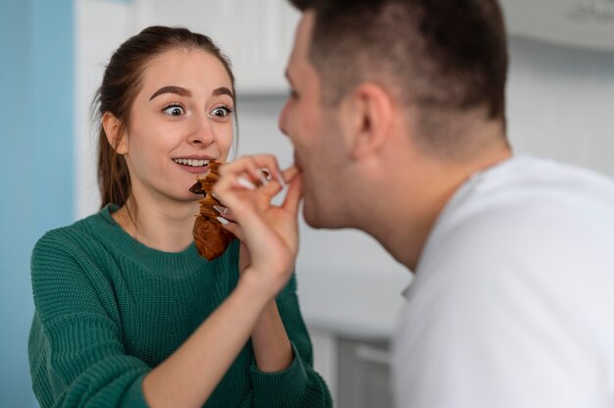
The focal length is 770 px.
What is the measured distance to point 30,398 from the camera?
221 centimetres

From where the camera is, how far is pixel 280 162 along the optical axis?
2.44 metres

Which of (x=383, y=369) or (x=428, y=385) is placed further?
(x=383, y=369)

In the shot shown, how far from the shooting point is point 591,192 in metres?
0.75

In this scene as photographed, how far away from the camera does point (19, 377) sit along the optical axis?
7.17ft

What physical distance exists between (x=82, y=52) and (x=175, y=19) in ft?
1.10

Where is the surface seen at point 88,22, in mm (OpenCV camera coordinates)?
(-666, -555, 2346)

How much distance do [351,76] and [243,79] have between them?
1563 mm

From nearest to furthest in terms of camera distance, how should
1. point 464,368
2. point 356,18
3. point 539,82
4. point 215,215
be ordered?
1. point 464,368
2. point 356,18
3. point 215,215
4. point 539,82

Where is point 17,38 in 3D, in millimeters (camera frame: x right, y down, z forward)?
(-823, -469, 2184)

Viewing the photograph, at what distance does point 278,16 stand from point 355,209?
153 centimetres

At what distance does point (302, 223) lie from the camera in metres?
2.40

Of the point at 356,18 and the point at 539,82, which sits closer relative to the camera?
the point at 356,18

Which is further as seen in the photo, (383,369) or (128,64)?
(383,369)

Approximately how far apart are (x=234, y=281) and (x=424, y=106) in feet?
2.17

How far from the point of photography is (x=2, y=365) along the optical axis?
2.15 metres

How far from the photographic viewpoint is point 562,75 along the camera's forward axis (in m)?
2.05

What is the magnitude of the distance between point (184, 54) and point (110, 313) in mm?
443

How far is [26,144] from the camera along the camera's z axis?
2205mm

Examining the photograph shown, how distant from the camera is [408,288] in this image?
799 mm

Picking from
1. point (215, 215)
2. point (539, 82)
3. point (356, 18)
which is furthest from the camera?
point (539, 82)

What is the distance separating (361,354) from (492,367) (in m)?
1.63

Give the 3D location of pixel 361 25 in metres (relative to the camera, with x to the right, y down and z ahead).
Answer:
(0.06, -0.19, 0.81)
